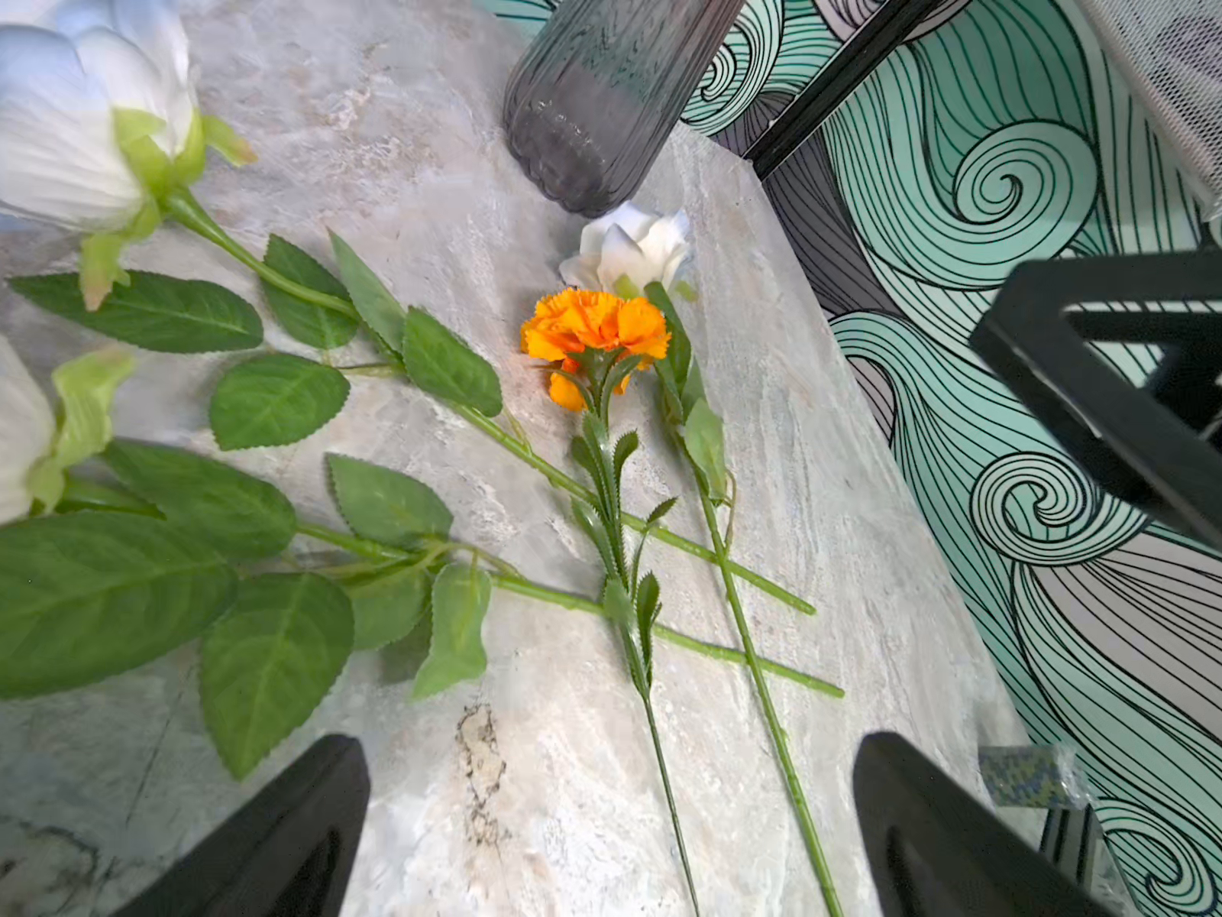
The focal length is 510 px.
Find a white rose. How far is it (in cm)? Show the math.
Location: (631, 243)
Endpoints: (579, 242), (688, 256)
Apparent span = √((688 − 579)² + (256 − 242)²) = 110 px
True span ≈ 6.4 cm
Distance from the camera = focal length × true span / apparent span = 510 × 6.4 / 110 = 29.7 cm
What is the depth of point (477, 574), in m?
0.198
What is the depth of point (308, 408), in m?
0.176
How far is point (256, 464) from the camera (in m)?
0.177
